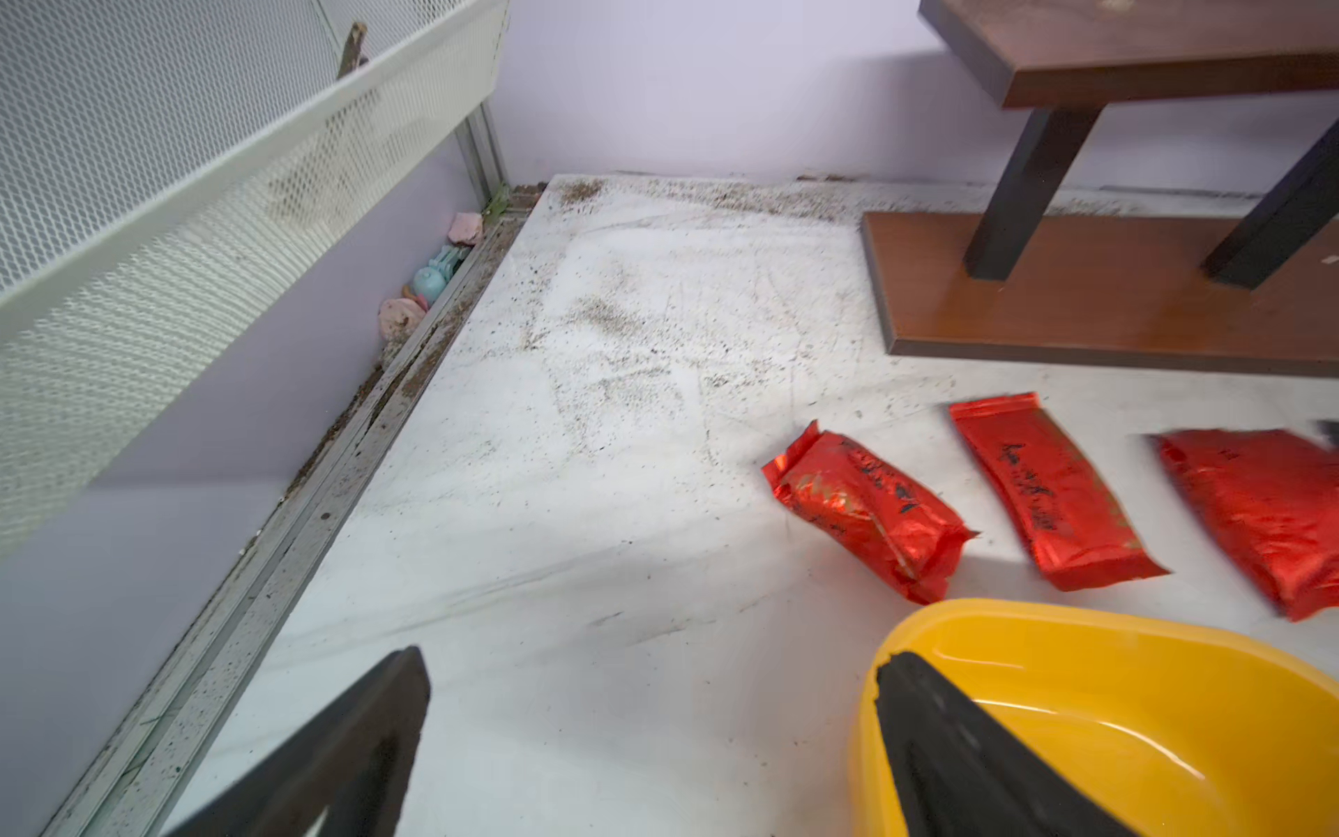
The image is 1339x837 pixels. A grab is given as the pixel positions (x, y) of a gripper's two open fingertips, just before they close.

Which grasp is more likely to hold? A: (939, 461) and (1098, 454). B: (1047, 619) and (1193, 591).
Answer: A

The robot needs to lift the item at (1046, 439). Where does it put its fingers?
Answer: [[982, 518], [1105, 472]]

